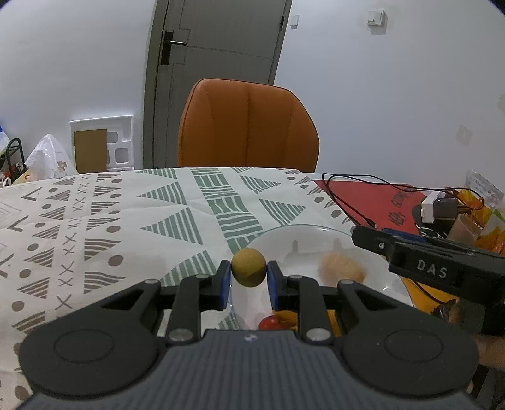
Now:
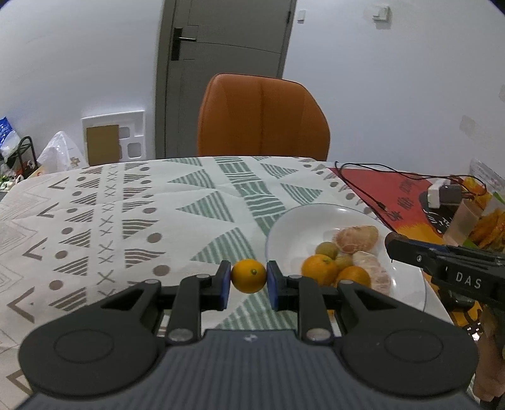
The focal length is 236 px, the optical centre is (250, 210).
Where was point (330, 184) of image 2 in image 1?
[315, 200]
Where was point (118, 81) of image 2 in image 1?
[107, 85]
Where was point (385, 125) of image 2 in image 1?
[378, 134]
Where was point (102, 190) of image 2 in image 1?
[71, 203]
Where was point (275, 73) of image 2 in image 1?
[266, 80]
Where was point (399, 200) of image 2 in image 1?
[390, 215]
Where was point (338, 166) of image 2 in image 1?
[326, 178]
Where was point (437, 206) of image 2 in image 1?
[431, 220]
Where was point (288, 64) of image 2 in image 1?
[280, 70]
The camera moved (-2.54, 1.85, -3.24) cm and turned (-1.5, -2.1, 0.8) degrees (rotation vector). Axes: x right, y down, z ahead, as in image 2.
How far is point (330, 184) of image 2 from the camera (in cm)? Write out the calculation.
Match in image 1: (315, 200)
Lens distortion: small
With the camera's turn undone = (315, 200) rotated by (1.5, 2.1, -0.8) degrees = (324, 193)
Disparity in y = 193 − 184 = 9 px, too small to triangulate
Estimated depth ≈ 43.4 cm
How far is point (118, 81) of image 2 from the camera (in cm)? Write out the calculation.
Match in image 1: (107, 85)
Lens distortion: too large to triangulate
Estimated depth ≈ 118.1 cm
